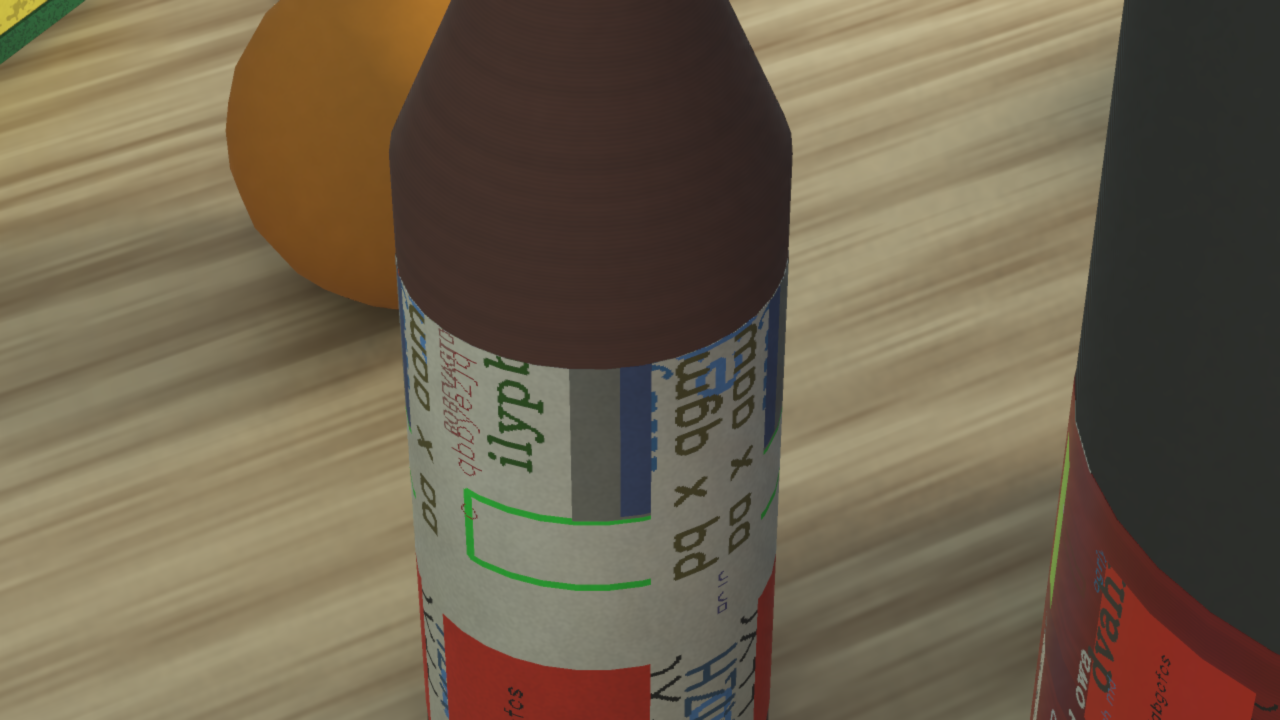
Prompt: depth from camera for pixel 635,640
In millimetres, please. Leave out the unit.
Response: 412

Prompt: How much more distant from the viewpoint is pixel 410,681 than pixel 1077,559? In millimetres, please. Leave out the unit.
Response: 183

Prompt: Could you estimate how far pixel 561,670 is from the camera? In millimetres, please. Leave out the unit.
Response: 415

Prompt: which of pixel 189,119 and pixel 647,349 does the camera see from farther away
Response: pixel 189,119

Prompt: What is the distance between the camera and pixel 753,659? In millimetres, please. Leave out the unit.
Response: 434

